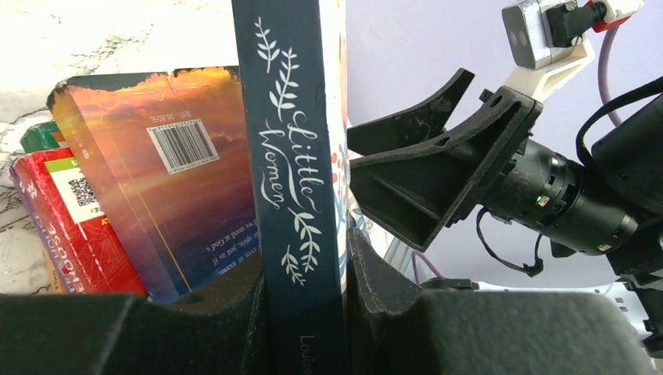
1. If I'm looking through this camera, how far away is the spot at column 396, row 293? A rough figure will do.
I'd estimate 8 centimetres.
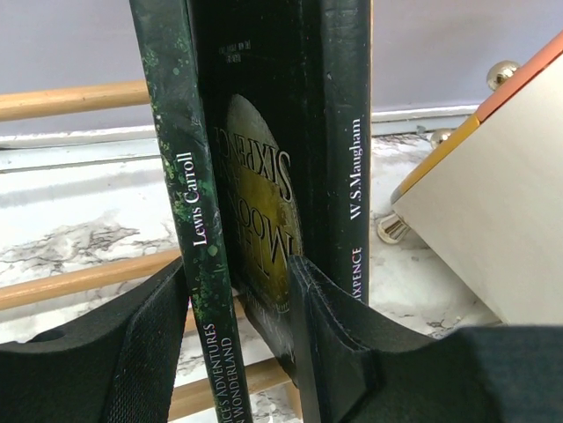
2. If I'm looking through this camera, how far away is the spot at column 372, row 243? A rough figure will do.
I'd estimate 36 centimetres.
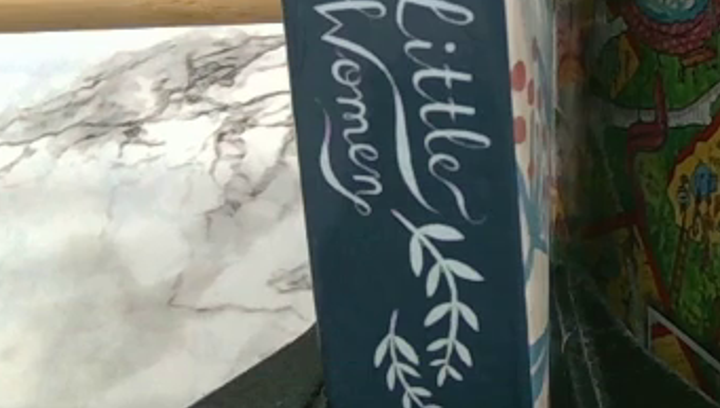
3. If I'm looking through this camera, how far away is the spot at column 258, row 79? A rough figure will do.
I'd estimate 35 centimetres.
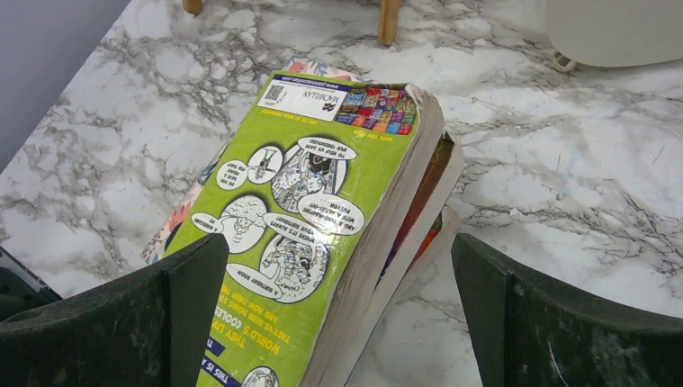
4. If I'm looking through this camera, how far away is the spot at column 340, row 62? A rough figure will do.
I'd estimate 50 centimetres.
